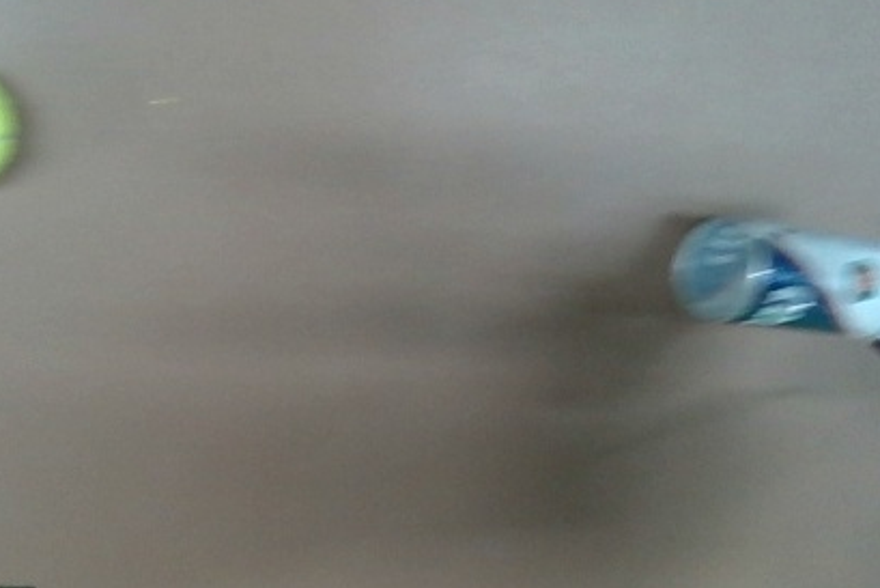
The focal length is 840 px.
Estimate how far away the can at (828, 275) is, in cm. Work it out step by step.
Physical size ≈ 6.7 cm
Endpoints: (822, 331), (833, 237)
Size in pixels = √((833 - 822)² + (331 - 237)²) = 95 px
Depth = focal length × physical size / size in pixels = 840 × 6.7 / 95 = 59.2 cm
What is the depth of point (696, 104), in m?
0.59
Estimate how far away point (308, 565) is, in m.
0.61
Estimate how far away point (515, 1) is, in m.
0.53
